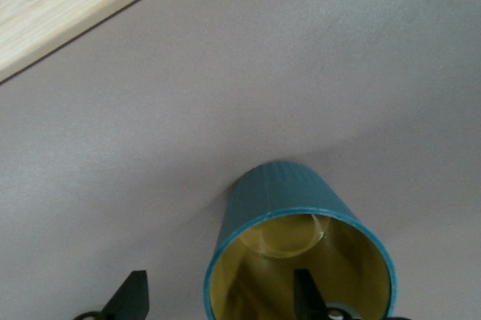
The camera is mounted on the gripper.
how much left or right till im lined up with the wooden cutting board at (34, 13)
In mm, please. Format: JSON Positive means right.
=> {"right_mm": -111}
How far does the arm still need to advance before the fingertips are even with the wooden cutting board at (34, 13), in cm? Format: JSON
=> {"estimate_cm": 3.6}
